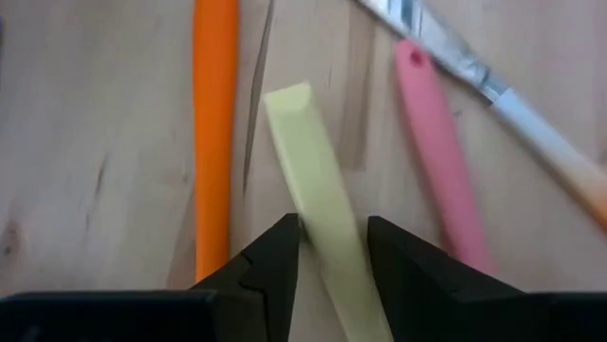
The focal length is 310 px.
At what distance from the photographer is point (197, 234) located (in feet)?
0.348

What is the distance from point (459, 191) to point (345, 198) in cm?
3.9

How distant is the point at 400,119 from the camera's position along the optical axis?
117 mm

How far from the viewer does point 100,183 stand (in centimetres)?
11.4

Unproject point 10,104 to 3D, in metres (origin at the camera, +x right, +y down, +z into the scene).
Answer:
(-0.116, -0.027, 0.119)

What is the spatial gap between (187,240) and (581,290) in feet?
0.459

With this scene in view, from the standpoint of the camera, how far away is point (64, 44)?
0.404 ft

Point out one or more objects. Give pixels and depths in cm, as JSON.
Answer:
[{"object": "orange handle", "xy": [216, 123], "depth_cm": 11.0}, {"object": "metal blade", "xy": [446, 52], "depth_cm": 11.7}, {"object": "pink handle", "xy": [437, 142], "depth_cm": 10.8}, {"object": "pale yellow handle", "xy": [318, 199], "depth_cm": 10.7}]

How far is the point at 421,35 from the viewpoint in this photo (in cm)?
11.8

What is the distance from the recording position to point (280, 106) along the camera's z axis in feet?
0.369

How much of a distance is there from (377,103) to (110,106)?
10.4 cm

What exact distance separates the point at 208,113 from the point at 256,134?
0.062 ft

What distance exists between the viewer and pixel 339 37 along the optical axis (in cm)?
12.3

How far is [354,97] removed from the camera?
0.388 ft

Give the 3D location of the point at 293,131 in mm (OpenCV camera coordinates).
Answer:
(-5, -15, 111)
